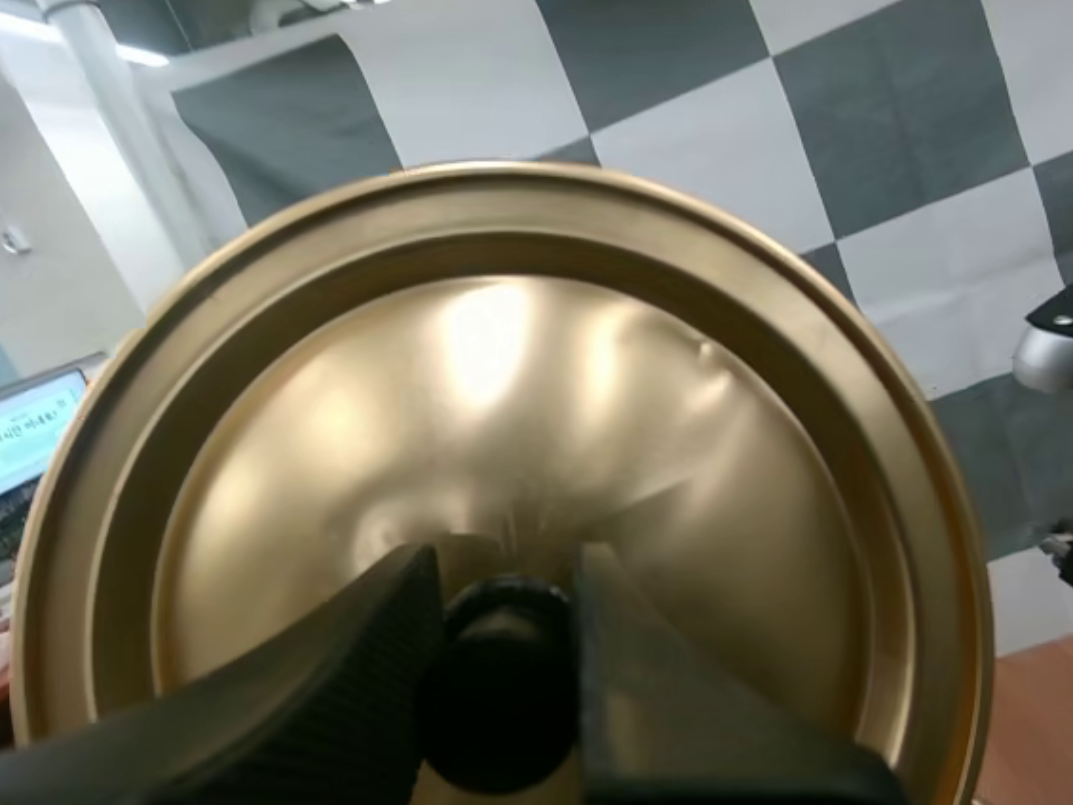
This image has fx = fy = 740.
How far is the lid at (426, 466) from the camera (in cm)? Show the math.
True size ≈ 17.2 cm
Edge pixels: (71, 429), (970, 524)
Size in the image = √((970 - 71)² + (524 - 429)²) = 904 px
Depth = focal length × true size / size in the image = 740 × 17.2 / 904 = 14.1 cm
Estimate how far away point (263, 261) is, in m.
0.146
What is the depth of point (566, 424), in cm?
14.8
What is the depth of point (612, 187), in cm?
14.8
